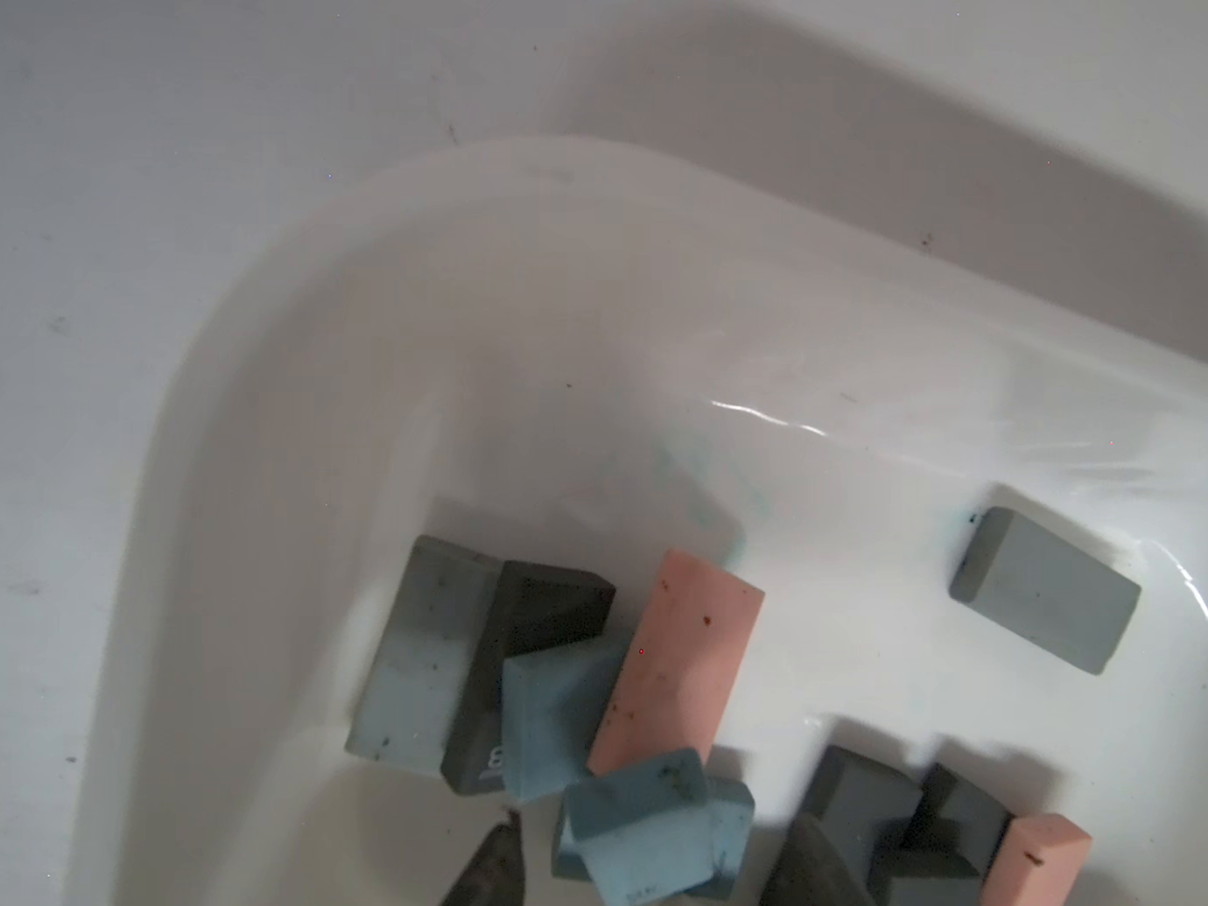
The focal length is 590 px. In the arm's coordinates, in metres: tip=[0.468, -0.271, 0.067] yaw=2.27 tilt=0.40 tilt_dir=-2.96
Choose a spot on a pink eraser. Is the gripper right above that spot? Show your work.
Pink eraser: at (689, 643)
Going straight down, the gripper lands at: (635, 803)
Offset right in the image: about 0.014 m
Offset up in the image: about 0.022 m
Image right, in the arm's axes = (cos(yaw), sin(yaw)) = (cos(2.27), sin(2.27)) = (-0.644, 0.765)
Image up, in the arm's axes = (-sin(yaw), cos(yaw)) = (-0.765, -0.644)
Move = offset right * image right + offset up * image up = 0.014 * (-0.644, 0.765) + 0.022 * (-0.765, -0.644) = (-0.026, -0.003) m
Goal = tip + move = (0.468, -0.271) + (-0.026, -0.003) = (0.442, -0.274) m
Length of the move = sqrt((-0.026)^2 + (-0.003)^2) = 0.026 m
Lined up (within 0.02 m)? 0.026 >= 0.02, so no
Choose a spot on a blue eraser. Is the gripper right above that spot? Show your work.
Blue eraser: at (555, 684)
Going straight down, the gripper lands at: (635, 803)
Offset right in the image: about -0.013 m
Offset up in the image: about 0.017 m
Image right, in the arm's axes = (cos(yaw), sin(yaw)) = (cos(2.27), sin(2.27)) = (-0.644, 0.765)
Image up, in the arm's axes = (-sin(yaw), cos(yaw)) = (-0.765, -0.644)
Move = offset right * image right + offset up * image up = -0.013 * (-0.644, 0.765) + 0.017 * (-0.765, -0.644) = (-0.005, -0.021) m
Goal = tip + move = (0.468, -0.271) + (-0.005, -0.021) = (0.463, -0.292) m
Length of the move = sqrt((-0.005)^2 + (-0.021)^2) = 0.022 m
Lined up (within 0.02 m)? 0.022 >= 0.02, so no
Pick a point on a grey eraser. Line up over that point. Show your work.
Grey eraser: at (1028, 578)
Going straight down, the gripper lands at: (635, 803)
Offset right in the image: about 0.103 m
Offset up in the image: about 0.029 m
Image right, in the arm's axes = (cos(yaw), sin(yaw)) = (cos(2.27), sin(2.27)) = (-0.644, 0.765)
Image up, in the arm's axes = (-sin(yaw), cos(yaw)) = (-0.765, -0.644)
Move = offset right * image right + offset up * image up = 0.103 * (-0.644, 0.765) + 0.029 * (-0.765, -0.644) = (-0.089, 0.060) m
Goal = tip + move = (0.468, -0.271) + (-0.089, 0.060) = (0.379, -0.211) m
Length of the move = sqrt((-0.089)^2 + 0.060^2) = 0.107 m
Already lined up (within 0.02 m)? 0.107 >= 0.02, so no
